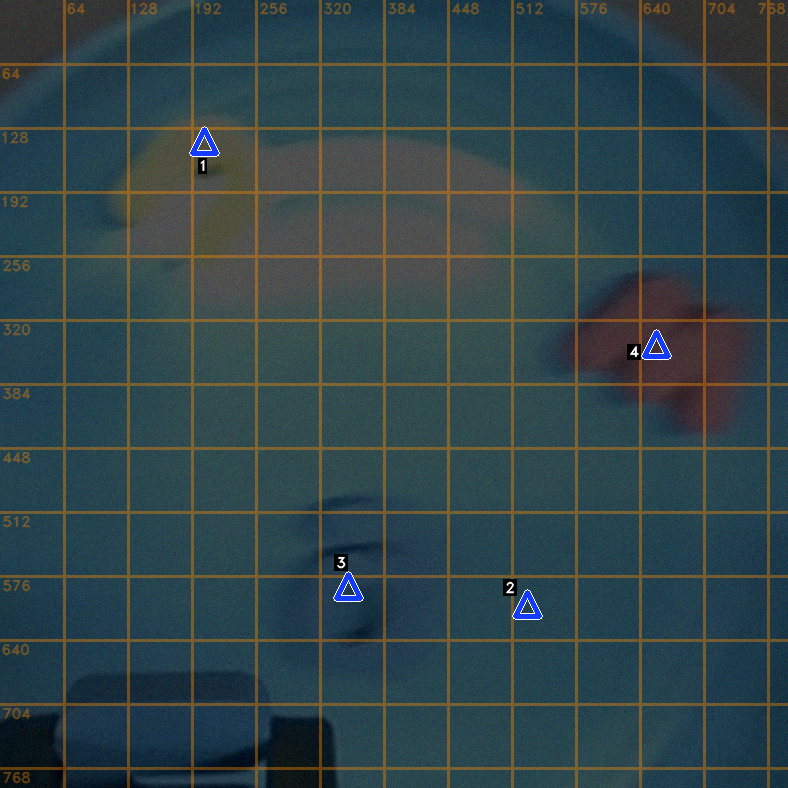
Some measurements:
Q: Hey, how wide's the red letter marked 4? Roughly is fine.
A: approximately 23 millimeters
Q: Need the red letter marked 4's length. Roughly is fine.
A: approximately 33 millimeters
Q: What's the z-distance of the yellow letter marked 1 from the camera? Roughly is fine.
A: approximately 244 millimeters
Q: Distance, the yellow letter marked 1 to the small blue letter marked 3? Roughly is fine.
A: approximately 89 millimeters
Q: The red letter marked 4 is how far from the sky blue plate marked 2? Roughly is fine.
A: approximately 57 millimeters
